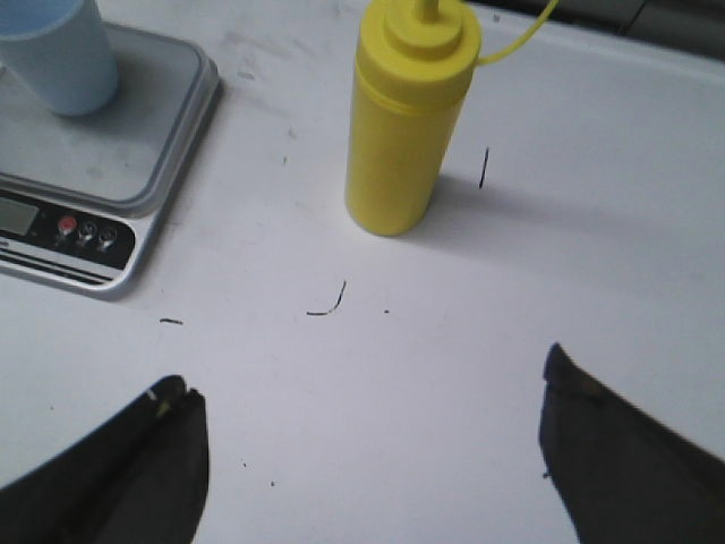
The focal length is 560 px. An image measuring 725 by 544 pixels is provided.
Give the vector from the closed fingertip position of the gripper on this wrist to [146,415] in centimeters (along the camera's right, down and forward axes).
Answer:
(-3.8, -0.6, -2.3)

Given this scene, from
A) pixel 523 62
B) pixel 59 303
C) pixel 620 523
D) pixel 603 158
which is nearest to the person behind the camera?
pixel 620 523

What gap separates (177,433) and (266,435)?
10.47 inches

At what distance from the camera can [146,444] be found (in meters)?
0.089

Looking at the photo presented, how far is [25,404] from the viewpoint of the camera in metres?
0.351

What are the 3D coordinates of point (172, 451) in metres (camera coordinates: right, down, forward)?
(-0.033, 0.034, 0.098)

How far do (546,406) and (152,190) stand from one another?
0.328 meters

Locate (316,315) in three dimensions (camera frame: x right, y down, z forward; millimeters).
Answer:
(-29, 39, 387)

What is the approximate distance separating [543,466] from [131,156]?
1.114 ft

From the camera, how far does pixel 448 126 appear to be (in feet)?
0.994

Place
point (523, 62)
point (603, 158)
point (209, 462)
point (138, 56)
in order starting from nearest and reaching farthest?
point (209, 462), point (138, 56), point (603, 158), point (523, 62)

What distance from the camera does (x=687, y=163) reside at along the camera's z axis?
0.458 meters

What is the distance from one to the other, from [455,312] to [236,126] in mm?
226

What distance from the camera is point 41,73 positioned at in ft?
1.120

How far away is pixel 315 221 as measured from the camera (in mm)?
416

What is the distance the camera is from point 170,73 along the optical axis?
0.415 meters

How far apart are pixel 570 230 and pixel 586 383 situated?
350mm

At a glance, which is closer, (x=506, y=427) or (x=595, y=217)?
(x=506, y=427)

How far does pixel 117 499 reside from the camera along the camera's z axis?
0.261 ft

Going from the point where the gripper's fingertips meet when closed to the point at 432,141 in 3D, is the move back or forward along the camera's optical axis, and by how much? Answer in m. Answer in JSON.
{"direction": "forward", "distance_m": 0.192}

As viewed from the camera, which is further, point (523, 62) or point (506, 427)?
point (523, 62)

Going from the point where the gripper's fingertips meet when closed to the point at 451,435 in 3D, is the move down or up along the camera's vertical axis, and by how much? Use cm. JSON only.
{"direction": "down", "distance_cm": 8.1}

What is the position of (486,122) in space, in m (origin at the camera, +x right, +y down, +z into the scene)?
(0.106, -0.112, 0.463)

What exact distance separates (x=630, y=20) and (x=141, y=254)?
0.457 meters

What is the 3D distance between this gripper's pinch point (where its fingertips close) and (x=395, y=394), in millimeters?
258

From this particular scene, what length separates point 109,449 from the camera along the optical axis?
0.274ft

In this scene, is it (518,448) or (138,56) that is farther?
(138,56)
